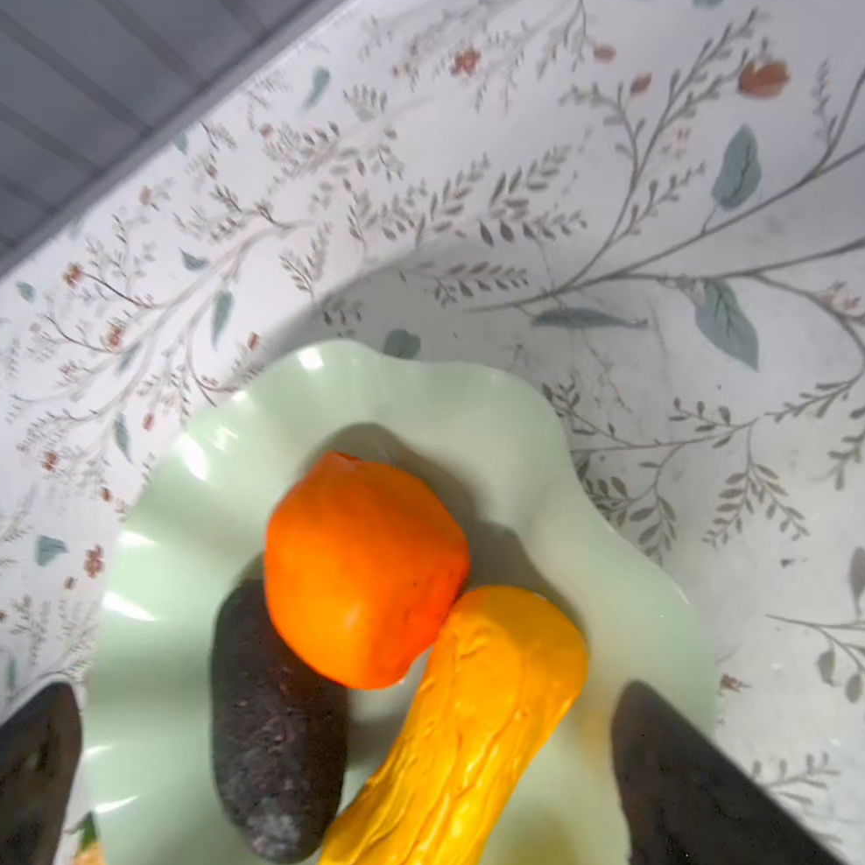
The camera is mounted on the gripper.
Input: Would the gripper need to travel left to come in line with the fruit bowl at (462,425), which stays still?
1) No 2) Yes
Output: 1
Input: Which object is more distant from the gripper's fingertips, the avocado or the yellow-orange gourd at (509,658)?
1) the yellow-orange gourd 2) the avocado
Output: 2
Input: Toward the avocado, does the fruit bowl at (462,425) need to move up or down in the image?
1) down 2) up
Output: 1
